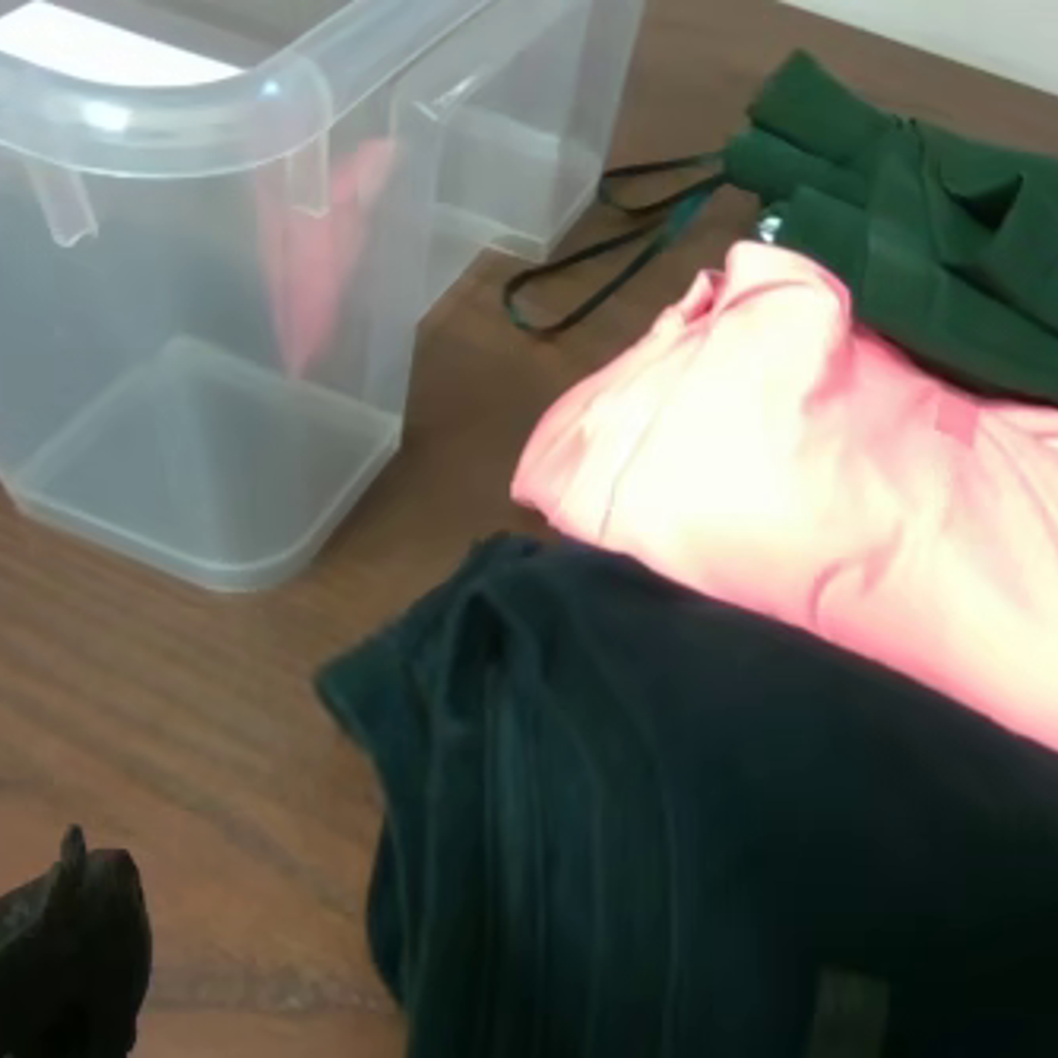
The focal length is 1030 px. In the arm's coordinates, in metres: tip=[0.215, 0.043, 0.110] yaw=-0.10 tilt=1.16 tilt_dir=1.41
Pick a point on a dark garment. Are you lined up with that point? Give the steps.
Dark garment: at (720, 837)
Where the gripper would land if lowered straight down: below the picture
Offset right in the picture ≈ 0.021 m
Offset up in the picture ≈ 0.047 m
Picture right, in the arm's axes = (cos(yaw), sin(yaw)) = (cos(-0.10), sin(-0.10)) = (0.995, -0.100)
Picture up, in the arm's axes = (-sin(yaw), cos(yaw)) = (0.100, 0.995)
Move = offset right × picture right + offset up × picture up = 0.021 × (0.995, -0.100) + 0.047 × (0.100, 0.995) = (0.026, 0.045) m
Goal = tip + move = (0.215, 0.043) + (0.026, 0.045) = (0.241, 0.088) m
Distance to move = √(0.026² + 0.045²) = 0.052 m
Lined up (within 0.02 m)? 0.052 ≥ 0.02, so no
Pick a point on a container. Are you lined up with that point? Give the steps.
Container: at (74, 226)
Where the gripper would land if lowered straight down: below the picture
Offset right in the picture ≈ -0.099 m
Offset up in the picture ≈ 0.121 m
Picture right, in the arm's axes = (cos(yaw), sin(yaw)) = (cos(-0.10), sin(-0.10)) = (0.995, -0.100)
Picture up, in the arm's axes = (-sin(yaw), cos(yaw)) = (0.100, 0.995)
Move = offset right × picture right + offset up × picture up = -0.099 × (0.995, -0.100) + 0.121 × (0.100, 0.995) = (-0.086, 0.130) m
Goal = tip + move = (0.215, 0.043) + (-0.086, 0.130) = (0.129, 0.173) m
Distance to move = √((-0.086)² + 0.130²) = 0.156 m
Lined up (within 0.02 m)? 0.156 ≥ 0.02, so no
